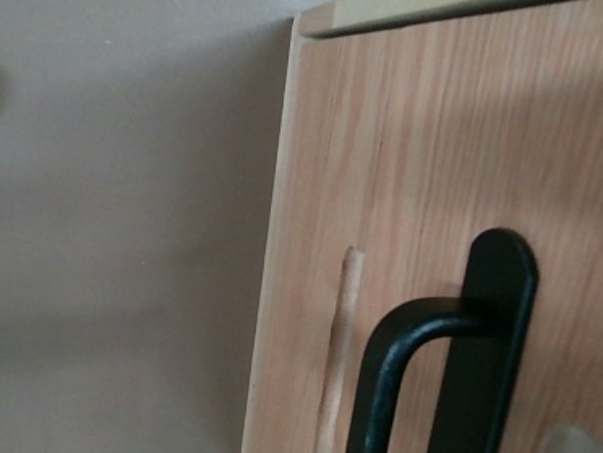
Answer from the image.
### How much more distant from the viewpoint is point (x=76, y=171) than the top drawer seen at (x=485, y=315)?
21.0 cm

### Compute the depth of point (x=503, y=437) in camera coordinates.
17.1 cm

### dist point (x=78, y=325) to the top drawer seen at (x=485, y=315)?
30.9 cm

### Tell me the distance from the viewpoint to point (x=149, y=283).
41.3 cm

### Are the camera and point (x=78, y=325) separated by more than 27 cm? Return a boolean.
true

